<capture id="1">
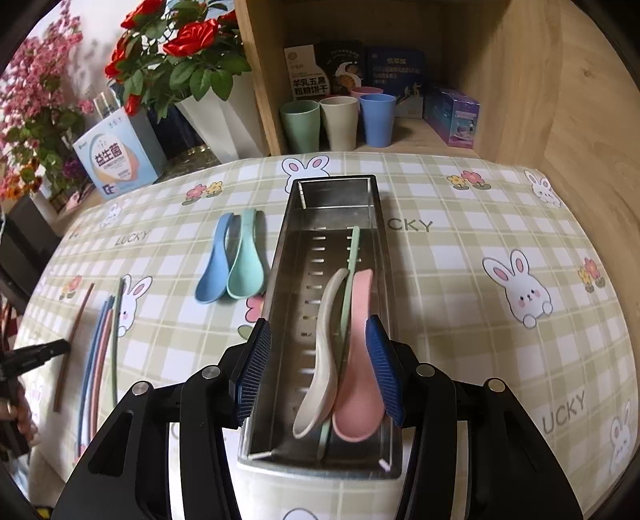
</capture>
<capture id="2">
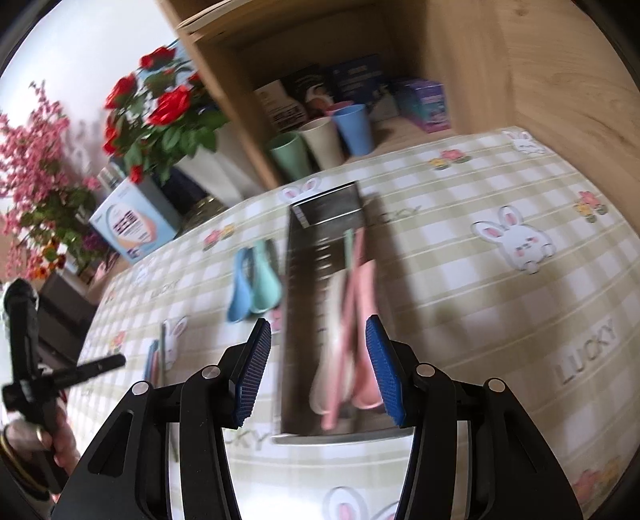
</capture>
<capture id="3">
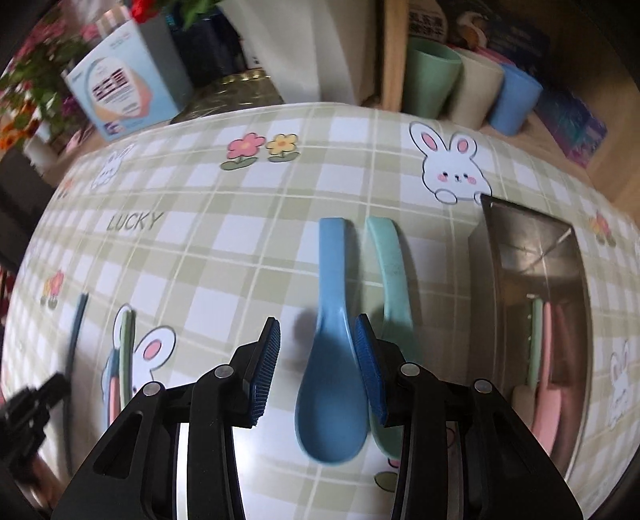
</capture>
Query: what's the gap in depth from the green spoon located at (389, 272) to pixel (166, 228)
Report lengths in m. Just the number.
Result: 0.06
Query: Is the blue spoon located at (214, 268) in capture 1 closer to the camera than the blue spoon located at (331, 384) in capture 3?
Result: no
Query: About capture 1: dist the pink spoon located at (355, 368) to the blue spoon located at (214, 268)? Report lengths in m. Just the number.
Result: 0.17
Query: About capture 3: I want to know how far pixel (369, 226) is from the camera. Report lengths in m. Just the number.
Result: 0.15
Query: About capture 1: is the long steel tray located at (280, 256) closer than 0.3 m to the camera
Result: yes
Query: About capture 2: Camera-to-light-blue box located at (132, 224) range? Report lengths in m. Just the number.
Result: 0.58
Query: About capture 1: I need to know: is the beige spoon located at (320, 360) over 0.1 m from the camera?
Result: yes
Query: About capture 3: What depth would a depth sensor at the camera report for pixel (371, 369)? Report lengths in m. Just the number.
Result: 0.09
